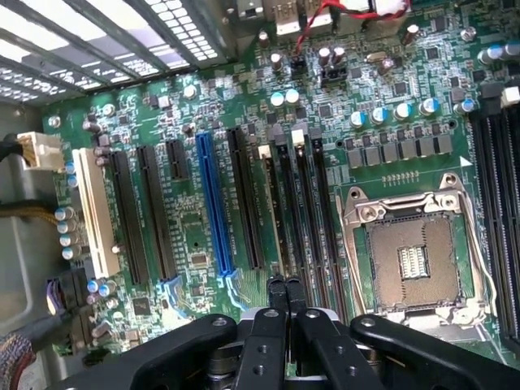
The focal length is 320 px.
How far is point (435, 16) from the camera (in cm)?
18.6
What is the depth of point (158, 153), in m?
0.214
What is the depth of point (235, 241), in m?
0.211
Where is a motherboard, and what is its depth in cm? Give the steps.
Location: (323, 164)
Edge pixels: (55, 183), (499, 183)
Apparent size = 499 - 55 = 444 px
Physical size: about 28.8 cm
Distance from the camera = focal length * physical size / apparent size = 320 * 28.8 / 444 = 20.8 cm
